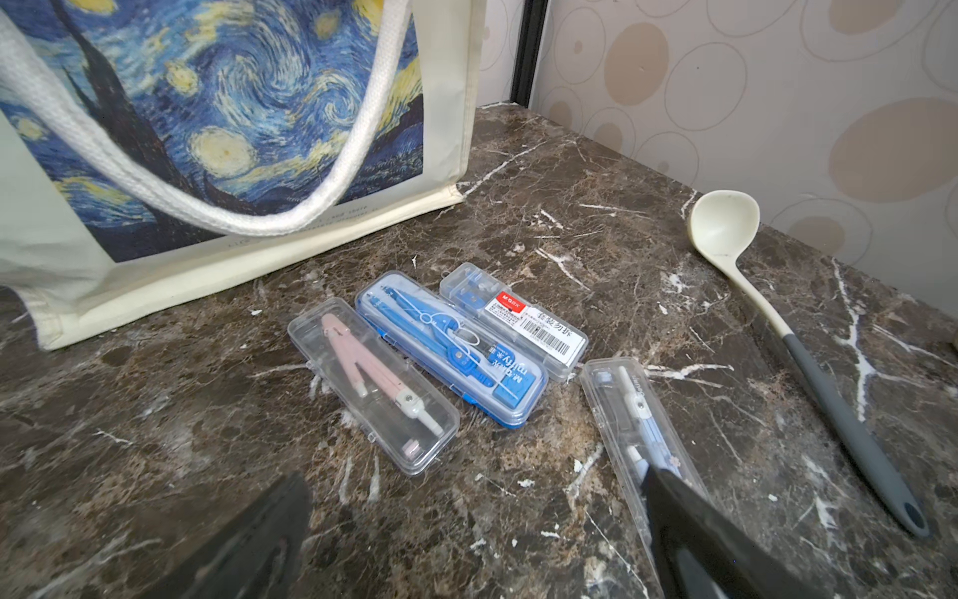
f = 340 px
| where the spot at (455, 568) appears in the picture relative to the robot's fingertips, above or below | Below. |
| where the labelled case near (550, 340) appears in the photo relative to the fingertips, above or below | Above. |
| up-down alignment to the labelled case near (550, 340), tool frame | 5.2 cm down. |
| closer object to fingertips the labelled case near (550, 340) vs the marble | The labelled case. |
